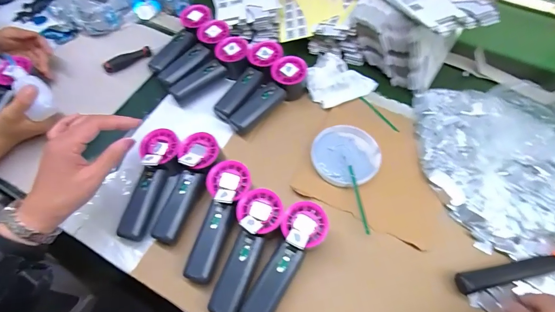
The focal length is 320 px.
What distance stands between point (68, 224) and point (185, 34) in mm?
373

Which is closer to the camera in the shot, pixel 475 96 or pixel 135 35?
pixel 475 96

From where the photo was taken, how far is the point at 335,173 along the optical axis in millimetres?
474

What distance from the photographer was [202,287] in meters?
0.396

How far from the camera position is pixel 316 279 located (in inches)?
16.93

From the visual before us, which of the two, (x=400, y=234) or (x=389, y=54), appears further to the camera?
(x=389, y=54)

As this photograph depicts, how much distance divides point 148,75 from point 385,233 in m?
0.496

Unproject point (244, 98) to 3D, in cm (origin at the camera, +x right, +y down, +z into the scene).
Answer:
(-5.5, -9.6, 52.9)

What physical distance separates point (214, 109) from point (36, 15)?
1.630ft

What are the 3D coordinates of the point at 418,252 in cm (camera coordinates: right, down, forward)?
(18.7, 12.8, 42.3)

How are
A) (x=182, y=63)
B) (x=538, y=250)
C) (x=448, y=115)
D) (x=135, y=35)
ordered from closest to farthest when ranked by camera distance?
(x=538, y=250)
(x=448, y=115)
(x=182, y=63)
(x=135, y=35)

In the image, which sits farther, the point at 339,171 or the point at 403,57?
the point at 403,57

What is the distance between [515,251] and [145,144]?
0.525m

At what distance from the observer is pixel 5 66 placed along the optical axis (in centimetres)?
51.4

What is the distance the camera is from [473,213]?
42.9cm

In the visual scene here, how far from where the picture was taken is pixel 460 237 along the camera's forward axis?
1.424 ft

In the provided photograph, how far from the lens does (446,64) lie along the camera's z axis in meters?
0.616

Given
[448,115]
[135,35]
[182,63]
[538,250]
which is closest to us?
[538,250]

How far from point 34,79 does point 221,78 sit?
27.9 cm

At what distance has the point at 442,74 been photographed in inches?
24.30

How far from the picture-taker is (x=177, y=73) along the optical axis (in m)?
0.558

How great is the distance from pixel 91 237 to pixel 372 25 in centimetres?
54.6

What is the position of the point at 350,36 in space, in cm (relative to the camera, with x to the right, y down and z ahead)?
(13.5, -22.0, 58.7)
